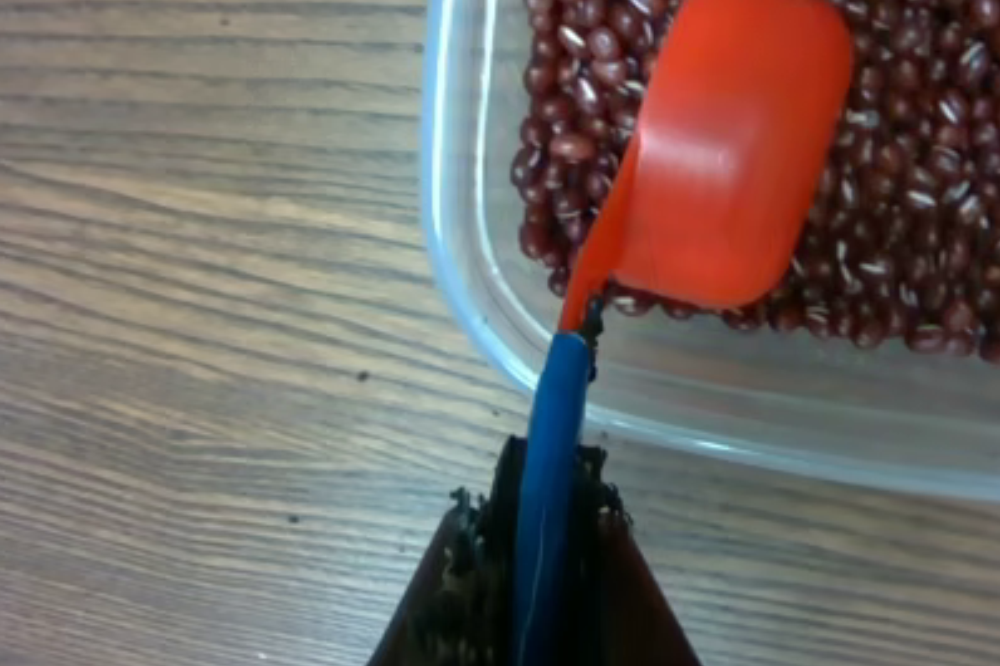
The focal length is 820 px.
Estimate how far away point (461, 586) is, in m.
0.070
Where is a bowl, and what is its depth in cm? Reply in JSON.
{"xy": [910, 405], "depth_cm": 20.1}
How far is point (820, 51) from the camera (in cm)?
13.9
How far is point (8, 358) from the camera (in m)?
0.244
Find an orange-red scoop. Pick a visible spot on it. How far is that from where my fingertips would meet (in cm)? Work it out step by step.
Where the fingertips would meet: pixel (559, 555), depth: about 9.5 cm
Orange-red scoop: pixel (699, 224), depth: about 13.8 cm
Ahead = object depth - fingertip depth = 13.8 - 9.5 = 4.3 cm
Right of the fingertips: about 2.4 cm
Down from the fingertips: about -4.0 cm
Total distance = sqrt(ahead^2 + right^2 + down^2) = sqrt(4.3^2 + 2.4^2 + (-4.0)^2) = 6.3 cm
